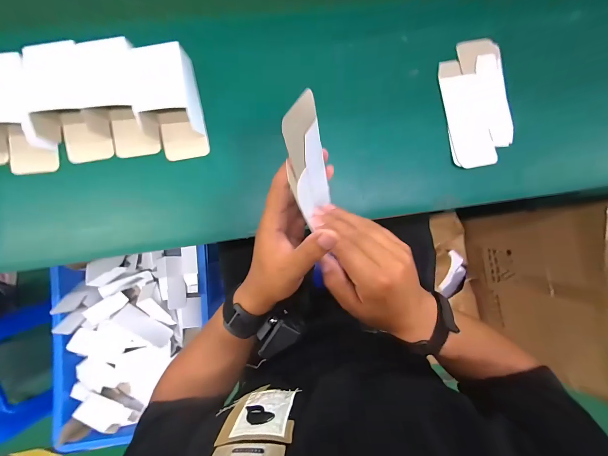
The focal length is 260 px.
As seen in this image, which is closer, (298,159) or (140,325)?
(298,159)

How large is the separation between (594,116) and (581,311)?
0.518 meters

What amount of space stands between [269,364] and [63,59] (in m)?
0.506

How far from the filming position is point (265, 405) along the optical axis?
0.877ft

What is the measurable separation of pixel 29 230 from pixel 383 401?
0.509 meters

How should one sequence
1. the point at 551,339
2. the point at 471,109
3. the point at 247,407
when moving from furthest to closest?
1. the point at 551,339
2. the point at 471,109
3. the point at 247,407

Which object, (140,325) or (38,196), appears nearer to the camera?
(38,196)

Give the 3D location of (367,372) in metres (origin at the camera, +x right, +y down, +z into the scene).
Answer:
(0.077, 0.176, 0.318)

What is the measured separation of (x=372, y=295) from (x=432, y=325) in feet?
0.316

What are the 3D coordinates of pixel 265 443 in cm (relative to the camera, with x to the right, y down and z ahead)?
(-3.2, 17.9, 21.8)

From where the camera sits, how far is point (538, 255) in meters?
0.804

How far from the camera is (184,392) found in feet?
1.026

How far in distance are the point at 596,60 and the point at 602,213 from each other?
16.73 inches

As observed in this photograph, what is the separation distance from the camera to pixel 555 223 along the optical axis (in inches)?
29.35

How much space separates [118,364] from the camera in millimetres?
708

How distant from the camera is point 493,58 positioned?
425 mm

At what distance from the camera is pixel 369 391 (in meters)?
0.267

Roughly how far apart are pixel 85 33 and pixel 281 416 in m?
0.680

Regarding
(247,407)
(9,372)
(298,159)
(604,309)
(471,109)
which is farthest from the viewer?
(9,372)

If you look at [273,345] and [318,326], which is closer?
[273,345]

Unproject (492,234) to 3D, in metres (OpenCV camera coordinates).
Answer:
(0.696, 0.023, 0.967)

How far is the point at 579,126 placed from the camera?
2.393 feet

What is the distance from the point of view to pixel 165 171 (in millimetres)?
391
